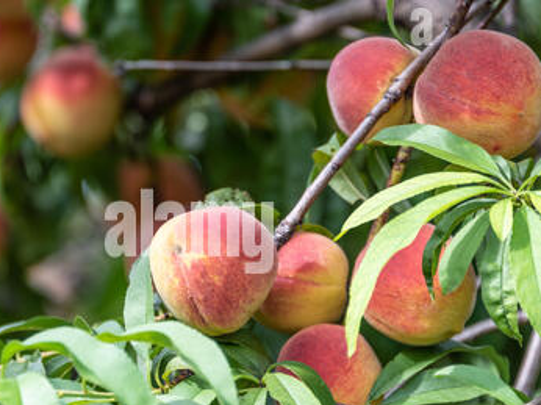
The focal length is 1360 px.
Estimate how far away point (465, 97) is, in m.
0.751
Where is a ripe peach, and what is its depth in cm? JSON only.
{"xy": [213, 268], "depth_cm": 72.7}
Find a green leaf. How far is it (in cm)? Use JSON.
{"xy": [391, 247], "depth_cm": 64.8}
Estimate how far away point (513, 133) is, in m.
0.757
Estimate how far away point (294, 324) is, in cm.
78.6
